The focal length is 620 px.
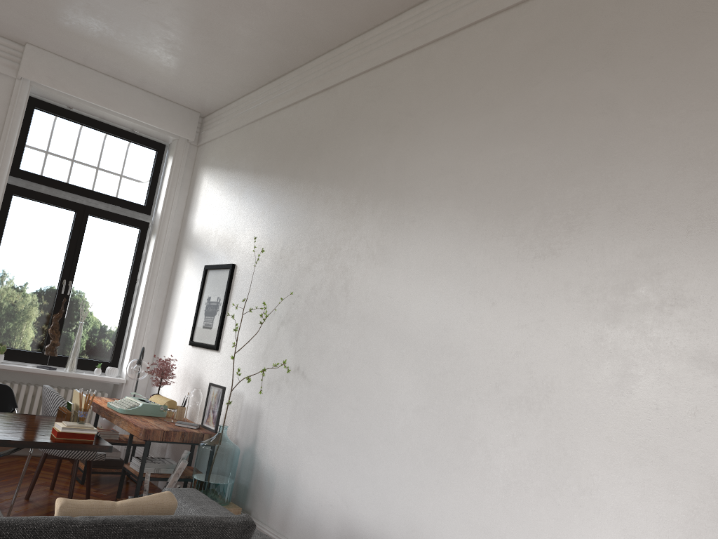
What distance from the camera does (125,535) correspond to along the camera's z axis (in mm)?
2204

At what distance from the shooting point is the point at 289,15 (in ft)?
15.6

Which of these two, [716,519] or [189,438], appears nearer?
[716,519]

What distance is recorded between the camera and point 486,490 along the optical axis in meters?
3.04

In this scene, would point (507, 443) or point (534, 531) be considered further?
point (507, 443)

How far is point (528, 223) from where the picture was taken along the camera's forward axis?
3194 millimetres

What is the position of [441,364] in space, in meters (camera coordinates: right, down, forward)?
(0.46, 0.45, 3.46)

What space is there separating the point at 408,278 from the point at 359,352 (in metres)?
0.61

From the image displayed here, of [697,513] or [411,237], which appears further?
[411,237]

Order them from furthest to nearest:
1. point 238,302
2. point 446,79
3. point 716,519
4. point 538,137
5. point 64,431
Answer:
point 238,302
point 446,79
point 64,431
point 538,137
point 716,519

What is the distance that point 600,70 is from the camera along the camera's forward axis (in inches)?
120

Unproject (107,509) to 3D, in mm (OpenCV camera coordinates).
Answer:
(-950, 854, 2349)

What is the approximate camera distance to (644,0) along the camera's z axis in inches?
116

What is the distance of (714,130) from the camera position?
8.34 feet

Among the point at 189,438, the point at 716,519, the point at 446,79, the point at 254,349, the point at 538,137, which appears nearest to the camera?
the point at 716,519

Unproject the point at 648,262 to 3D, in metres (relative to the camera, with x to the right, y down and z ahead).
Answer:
(1.23, -0.09, 2.64)

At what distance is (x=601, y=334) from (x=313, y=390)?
7.23 ft

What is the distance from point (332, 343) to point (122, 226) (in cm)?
380

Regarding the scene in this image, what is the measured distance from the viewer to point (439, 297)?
3.58m

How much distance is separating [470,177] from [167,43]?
3422mm

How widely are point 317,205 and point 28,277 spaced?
11.5ft

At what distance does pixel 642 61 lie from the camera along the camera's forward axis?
9.43 ft

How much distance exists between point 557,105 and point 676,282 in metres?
1.17
